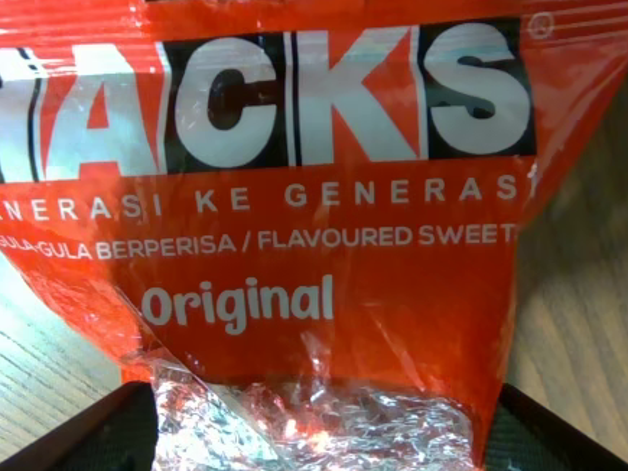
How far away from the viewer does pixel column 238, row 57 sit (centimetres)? Depth: 6.2 cm.
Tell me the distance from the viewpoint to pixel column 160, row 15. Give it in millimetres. Roughly 61 mm.
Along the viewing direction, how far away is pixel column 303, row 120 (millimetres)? Roughly 63 mm from the viewpoint.
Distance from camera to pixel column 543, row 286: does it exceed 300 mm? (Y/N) N.
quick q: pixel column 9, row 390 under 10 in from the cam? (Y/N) Y.
